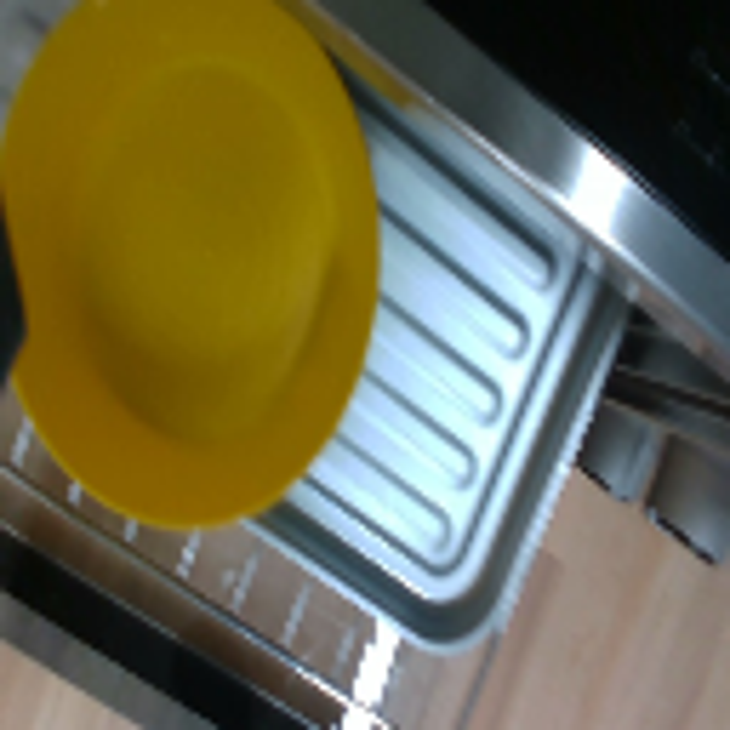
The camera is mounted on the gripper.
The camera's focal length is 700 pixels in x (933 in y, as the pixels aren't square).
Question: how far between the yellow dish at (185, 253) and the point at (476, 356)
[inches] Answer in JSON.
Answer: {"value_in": 4.4}

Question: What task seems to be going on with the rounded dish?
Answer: placing or picking up the dish

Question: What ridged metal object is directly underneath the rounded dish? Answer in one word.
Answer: tray

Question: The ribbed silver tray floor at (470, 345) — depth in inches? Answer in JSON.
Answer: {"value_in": 10.6}

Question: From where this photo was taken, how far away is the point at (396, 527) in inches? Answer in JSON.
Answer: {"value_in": 10.8}

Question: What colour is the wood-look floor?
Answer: light brown

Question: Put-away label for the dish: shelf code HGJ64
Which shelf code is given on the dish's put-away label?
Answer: HGJ64

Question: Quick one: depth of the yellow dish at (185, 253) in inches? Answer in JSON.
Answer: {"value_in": 10.2}

